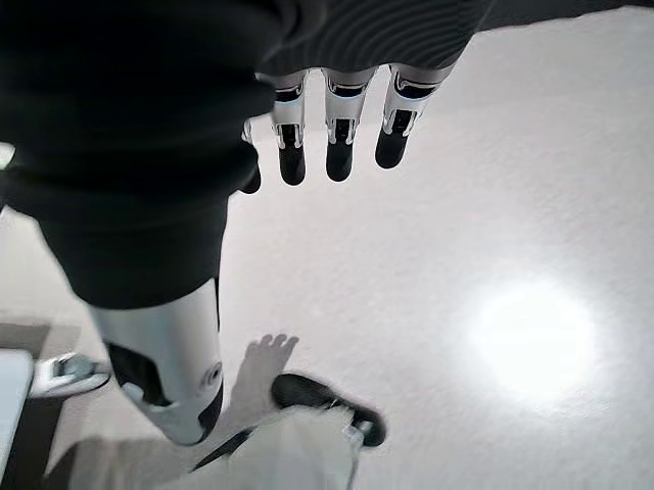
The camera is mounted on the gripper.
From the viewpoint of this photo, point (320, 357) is 54.1 centimetres away.
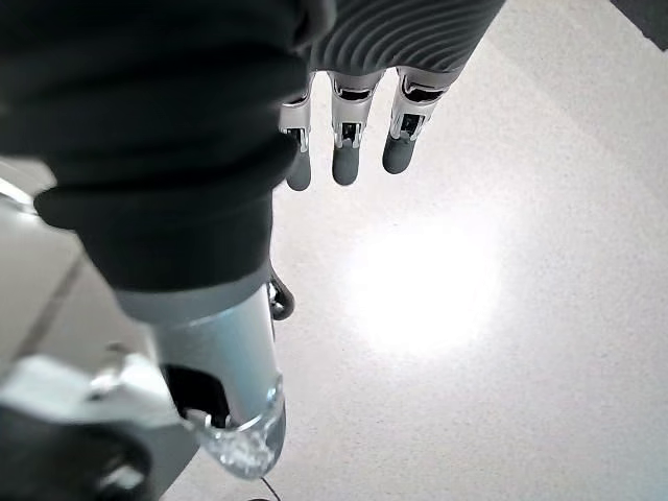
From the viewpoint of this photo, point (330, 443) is 60.3 centimetres away.
